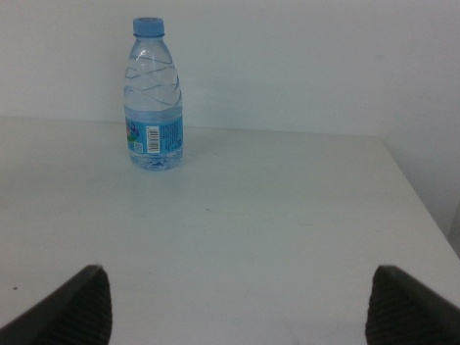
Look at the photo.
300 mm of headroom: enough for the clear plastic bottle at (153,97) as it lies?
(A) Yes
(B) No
(A) Yes
